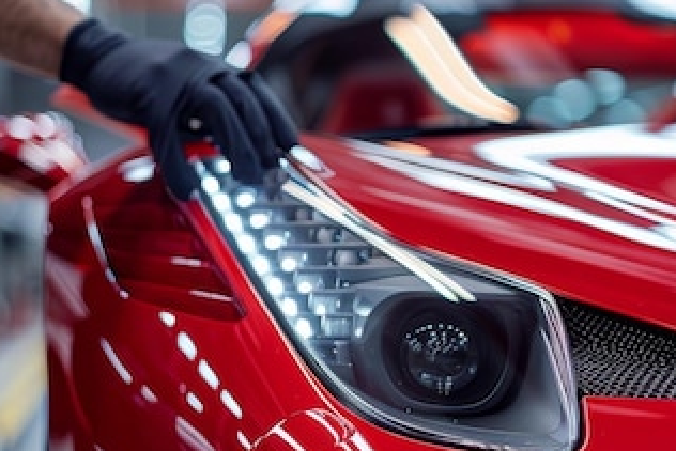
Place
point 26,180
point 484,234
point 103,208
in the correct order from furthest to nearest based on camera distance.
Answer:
point 26,180 → point 103,208 → point 484,234

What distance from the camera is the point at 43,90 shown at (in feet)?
78.7

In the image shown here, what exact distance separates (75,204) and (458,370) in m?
0.60

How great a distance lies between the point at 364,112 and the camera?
2.44 meters

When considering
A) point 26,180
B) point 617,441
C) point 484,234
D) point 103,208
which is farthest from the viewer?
point 26,180

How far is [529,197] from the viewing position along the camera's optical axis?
1.38m

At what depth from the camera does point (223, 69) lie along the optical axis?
59.7 inches

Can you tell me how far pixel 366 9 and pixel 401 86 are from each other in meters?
0.15

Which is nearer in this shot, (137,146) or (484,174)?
(484,174)

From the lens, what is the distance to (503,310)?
1.21 m

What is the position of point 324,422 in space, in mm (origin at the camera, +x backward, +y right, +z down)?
(-1131, -11, 152)

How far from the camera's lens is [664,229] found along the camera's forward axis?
1298mm

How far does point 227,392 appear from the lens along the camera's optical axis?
1.19m

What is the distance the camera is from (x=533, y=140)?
1692 millimetres

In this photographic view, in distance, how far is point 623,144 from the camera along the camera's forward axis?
1.63m

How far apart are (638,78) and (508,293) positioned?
1.72 meters

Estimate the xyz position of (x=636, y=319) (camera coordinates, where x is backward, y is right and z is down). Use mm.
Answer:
(-1193, 246, 78)

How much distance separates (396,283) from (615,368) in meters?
0.20

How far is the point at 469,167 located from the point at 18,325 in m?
20.0

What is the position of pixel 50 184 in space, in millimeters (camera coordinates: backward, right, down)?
(-2058, -398, -56)

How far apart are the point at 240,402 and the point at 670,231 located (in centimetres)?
42
